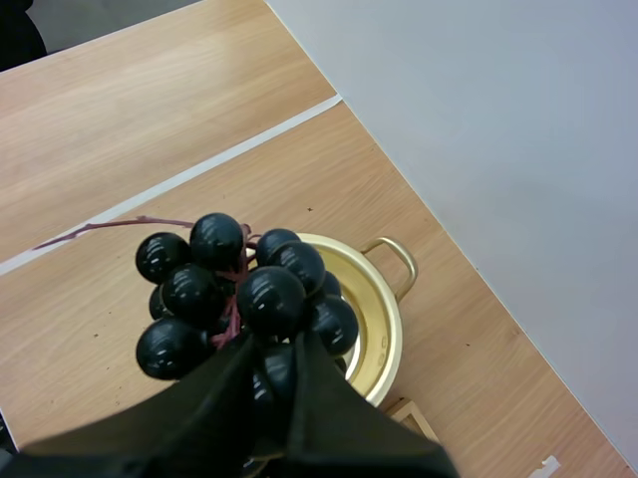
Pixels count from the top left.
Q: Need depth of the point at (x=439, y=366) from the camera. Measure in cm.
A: I'd say 38.4 cm.
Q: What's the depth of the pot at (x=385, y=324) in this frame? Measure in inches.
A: Somewhere near 12.7 in.
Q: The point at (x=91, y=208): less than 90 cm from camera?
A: yes
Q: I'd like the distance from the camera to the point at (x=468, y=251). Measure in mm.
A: The camera is 420 mm from the point at (x=468, y=251).
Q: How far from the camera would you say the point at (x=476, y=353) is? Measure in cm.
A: Its depth is about 39.3 cm.
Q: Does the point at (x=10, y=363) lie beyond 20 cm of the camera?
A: yes
